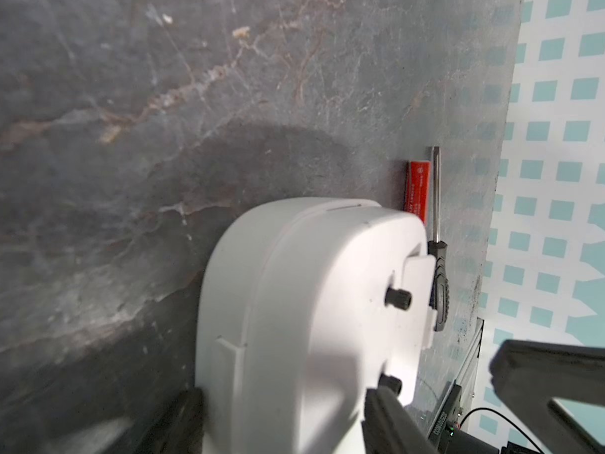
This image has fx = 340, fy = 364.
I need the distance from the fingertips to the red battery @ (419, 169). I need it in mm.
around 164 millimeters
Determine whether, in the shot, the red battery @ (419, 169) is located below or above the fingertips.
above
